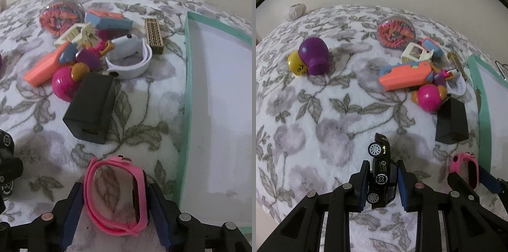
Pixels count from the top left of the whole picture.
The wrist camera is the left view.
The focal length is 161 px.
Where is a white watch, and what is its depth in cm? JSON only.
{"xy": [129, 62], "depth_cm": 18.1}
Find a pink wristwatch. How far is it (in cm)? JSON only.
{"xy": [117, 195], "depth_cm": 13.5}
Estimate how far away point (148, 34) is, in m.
0.178
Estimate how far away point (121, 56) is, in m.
0.179
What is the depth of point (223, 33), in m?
0.180
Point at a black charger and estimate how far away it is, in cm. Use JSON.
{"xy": [93, 106], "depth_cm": 12.0}
